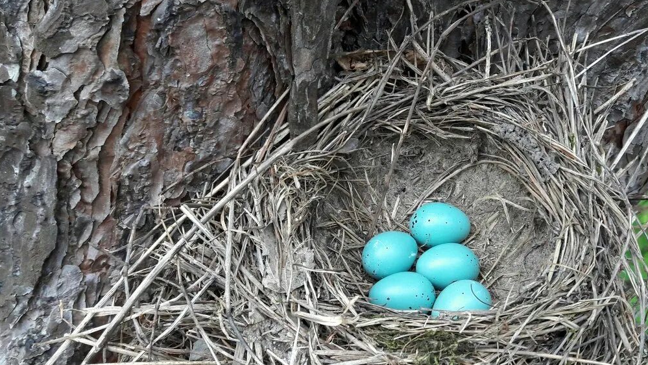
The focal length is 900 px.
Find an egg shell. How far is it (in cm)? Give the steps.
Location: (403, 291)
Edge pixels: (370, 292), (434, 291)
Size in the image = √((434 - 370)² + (292 - 291)²) = 64 px
Actual size ≈ 2.6 cm
Depth = focal length × actual size / size in the image = 900 × 2.6 / 64 = 36.6 cm
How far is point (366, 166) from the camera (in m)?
0.391
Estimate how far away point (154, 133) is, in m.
0.312
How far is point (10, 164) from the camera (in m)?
0.296
